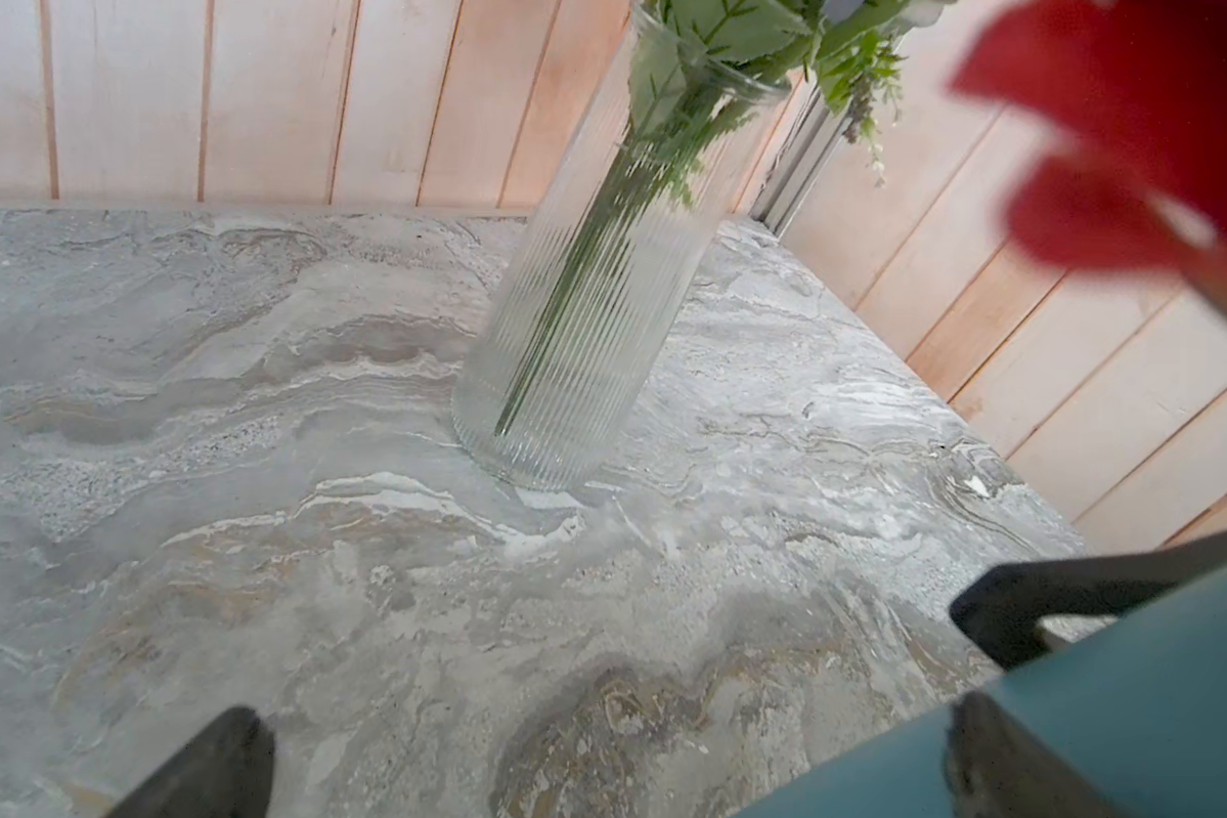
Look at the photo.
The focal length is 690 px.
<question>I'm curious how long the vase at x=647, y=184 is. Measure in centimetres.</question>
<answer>20.1 centimetres</answer>
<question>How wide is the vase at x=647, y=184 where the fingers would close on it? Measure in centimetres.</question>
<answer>7.4 centimetres</answer>
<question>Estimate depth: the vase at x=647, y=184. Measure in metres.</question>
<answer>0.273 metres</answer>
